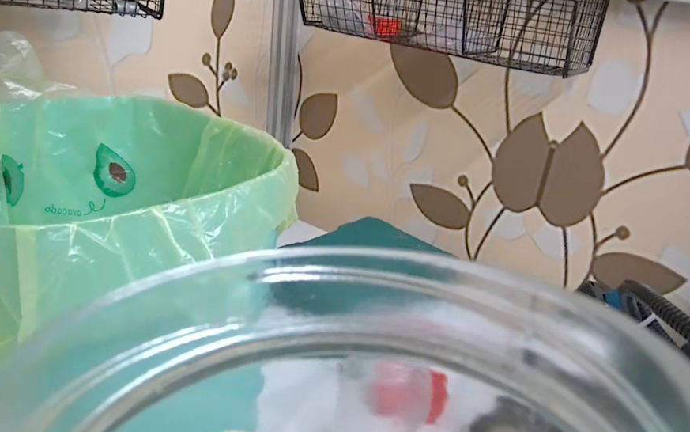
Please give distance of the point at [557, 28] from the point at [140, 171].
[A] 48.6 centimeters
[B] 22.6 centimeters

[A]

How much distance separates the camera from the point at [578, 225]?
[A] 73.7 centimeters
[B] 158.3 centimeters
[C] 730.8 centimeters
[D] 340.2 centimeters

[A]

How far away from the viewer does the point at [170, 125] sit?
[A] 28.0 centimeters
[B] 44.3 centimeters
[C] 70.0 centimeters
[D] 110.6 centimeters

[B]

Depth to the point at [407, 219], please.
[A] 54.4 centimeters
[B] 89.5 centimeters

[B]

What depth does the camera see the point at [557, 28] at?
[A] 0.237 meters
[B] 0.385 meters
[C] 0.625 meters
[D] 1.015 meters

[C]

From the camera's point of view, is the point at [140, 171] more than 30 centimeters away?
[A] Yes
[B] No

[A]

